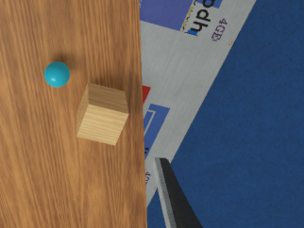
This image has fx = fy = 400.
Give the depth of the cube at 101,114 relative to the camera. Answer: Approximately 0.414 metres.
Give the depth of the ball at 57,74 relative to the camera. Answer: Approximately 0.398 metres.
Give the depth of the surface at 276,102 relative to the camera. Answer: Approximately 1.664 metres.
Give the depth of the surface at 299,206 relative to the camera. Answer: Approximately 2.041 metres.
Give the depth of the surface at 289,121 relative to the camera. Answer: Approximately 1.729 metres.
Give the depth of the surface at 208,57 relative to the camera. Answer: Approximately 0.448 metres.
